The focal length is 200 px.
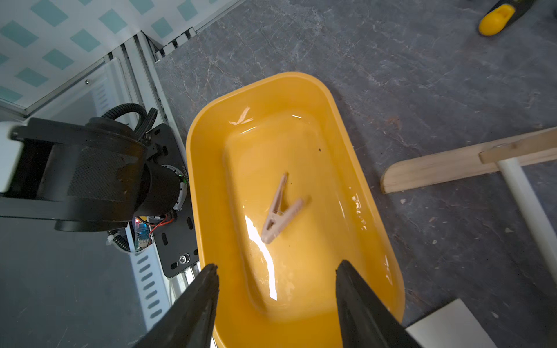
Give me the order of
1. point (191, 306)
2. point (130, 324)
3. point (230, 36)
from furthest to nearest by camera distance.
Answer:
1. point (230, 36)
2. point (130, 324)
3. point (191, 306)

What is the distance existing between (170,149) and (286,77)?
198mm

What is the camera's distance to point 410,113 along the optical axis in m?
0.239

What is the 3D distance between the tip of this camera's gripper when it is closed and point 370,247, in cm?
12.8

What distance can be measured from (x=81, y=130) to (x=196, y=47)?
0.840 feet

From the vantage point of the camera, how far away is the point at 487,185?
0.205 metres

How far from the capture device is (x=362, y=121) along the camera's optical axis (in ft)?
0.818

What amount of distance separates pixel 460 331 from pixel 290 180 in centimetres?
21.0

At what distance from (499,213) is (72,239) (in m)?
0.549

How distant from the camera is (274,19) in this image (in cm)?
31.7

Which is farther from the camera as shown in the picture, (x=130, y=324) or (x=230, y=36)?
(x=230, y=36)

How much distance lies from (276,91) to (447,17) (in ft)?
0.824

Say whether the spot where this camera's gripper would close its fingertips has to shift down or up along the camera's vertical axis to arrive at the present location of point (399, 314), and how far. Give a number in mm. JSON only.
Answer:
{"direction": "down", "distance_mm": 50}

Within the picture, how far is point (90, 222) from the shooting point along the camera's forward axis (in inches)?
5.83

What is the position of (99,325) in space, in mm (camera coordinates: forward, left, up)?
(258, 231, -194)

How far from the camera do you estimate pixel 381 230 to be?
158 millimetres

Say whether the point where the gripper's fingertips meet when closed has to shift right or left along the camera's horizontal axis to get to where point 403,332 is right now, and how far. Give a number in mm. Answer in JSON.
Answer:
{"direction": "right", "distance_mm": 38}

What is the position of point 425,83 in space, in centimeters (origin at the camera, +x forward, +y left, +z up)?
(24.3, -19.0, 9.9)

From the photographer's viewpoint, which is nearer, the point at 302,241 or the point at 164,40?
the point at 302,241

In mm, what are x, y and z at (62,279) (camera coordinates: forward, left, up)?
(286, 311, -152)

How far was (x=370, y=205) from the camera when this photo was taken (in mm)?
164

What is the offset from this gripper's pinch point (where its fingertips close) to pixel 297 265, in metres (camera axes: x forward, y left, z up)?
(0.127, -0.027, -0.052)

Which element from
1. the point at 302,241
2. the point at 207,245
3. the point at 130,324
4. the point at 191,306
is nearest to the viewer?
the point at 191,306

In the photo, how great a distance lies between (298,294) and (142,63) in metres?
0.430

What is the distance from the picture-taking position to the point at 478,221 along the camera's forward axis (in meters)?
0.200

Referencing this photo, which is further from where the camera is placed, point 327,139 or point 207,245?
point 327,139

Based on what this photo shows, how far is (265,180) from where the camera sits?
253 mm
